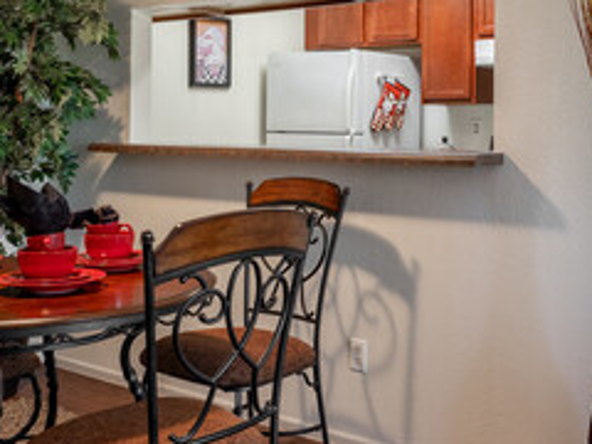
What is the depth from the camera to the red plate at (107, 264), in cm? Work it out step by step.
Opposite edges: (79, 264), (142, 260)
Real size across the line of sight ≈ 16.3 cm
Apparent size = √((142 − 79)² + (264 − 260)²) = 63 px
Focal length ≈ 880 px
Distance from the camera = focal length × real size ÷ apparent size = 880 × 16.3 ÷ 63 = 227.7 cm
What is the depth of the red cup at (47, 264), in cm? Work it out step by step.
Opposite edges: (17, 265), (77, 262)
Real size across the line of sight ≈ 14.2 cm
Apparent size = √((77 − 17)² + (265 − 262)²) = 60 px
Distance from the camera = focal length × real size ÷ apparent size = 880 × 14.2 ÷ 60 = 208.3 cm
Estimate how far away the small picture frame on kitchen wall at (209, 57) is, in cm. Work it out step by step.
Opposite edges: (210, 16), (209, 89)
Real size across the line of sight ≈ 40.1 cm
Apparent size = √((210 − 209)² + (89 − 16)²) = 73 px
Distance from the camera = focal length × real size ÷ apparent size = 880 × 40.1 ÷ 73 = 483.4 cm
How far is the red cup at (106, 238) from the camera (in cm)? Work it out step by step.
Opposite edges: (83, 240), (134, 240)
Real size across the line of sight ≈ 13.6 cm
Apparent size = 134 − 83 = 51 px
Distance from the camera = focal length × real size ÷ apparent size = 880 × 13.6 ÷ 51 = 234.7 cm
